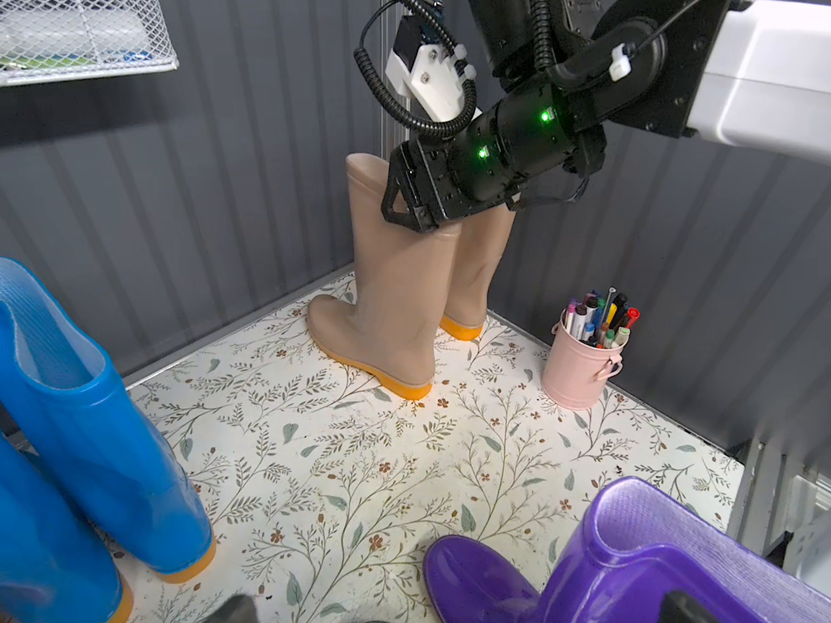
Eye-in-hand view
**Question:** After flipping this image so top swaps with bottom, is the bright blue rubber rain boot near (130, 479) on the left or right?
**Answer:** left

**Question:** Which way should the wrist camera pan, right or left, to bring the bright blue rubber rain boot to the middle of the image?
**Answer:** left

